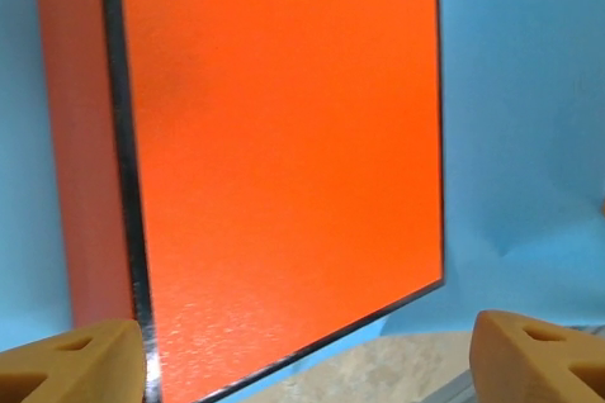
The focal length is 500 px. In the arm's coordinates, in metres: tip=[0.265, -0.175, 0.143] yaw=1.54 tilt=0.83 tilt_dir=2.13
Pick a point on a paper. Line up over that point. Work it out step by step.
Paper: pixel (551, 119)
Spot straight below the gripper: (162, 273)
Offset right in the picture ≈ 0.216 m
Offset up in the picture ≈ 0.049 m
Picture right, in the arm's axes = (cos(yaw), sin(yaw)) = (cos(1.54), sin(1.54)) = (0.031, 1.000)
Picture up, in the arm's axes = (-sin(yaw), cos(yaw)) = (-1.000, 0.031)
Move = offset right × picture right + offset up × picture up = 0.216 × (0.031, 1.000) + 0.049 × (-1.000, 0.031) = (-0.042, 0.218) m
New position = tip + move = (0.265, -0.175) + (-0.042, 0.218) = (0.223, 0.043) m
Length of the move = √((-0.042)² + 0.218²) = 0.222 m
Lined up before moving (within 0.02 m)? 0.222 ≥ 0.02, so no
